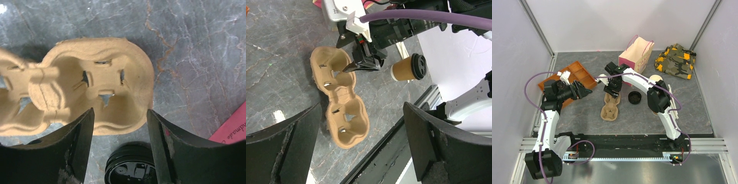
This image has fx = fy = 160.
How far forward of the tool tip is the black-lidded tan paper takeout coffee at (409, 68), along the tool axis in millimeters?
289 mm.

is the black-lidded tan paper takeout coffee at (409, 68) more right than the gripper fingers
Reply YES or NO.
YES.

